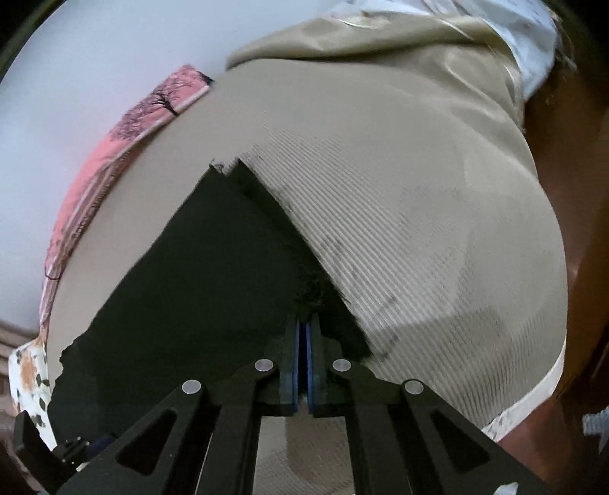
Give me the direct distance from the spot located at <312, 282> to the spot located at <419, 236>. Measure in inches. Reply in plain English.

Measured in 3D, the distance from the spot located at <312, 282> to the spot located at <419, 236> is 2.8 inches.

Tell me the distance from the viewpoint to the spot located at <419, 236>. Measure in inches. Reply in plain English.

The camera is separated from the spot located at <419, 236> by 5.1 inches.

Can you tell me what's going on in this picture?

A dark gripper is at the edge of a piece of black cloth lying on a large beige fabric surface, with patterned fabrics around its edges and a pale wall behind.

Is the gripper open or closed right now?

Nearly or fully closed

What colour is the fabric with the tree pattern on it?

The fabric with the tree pattern is pink.

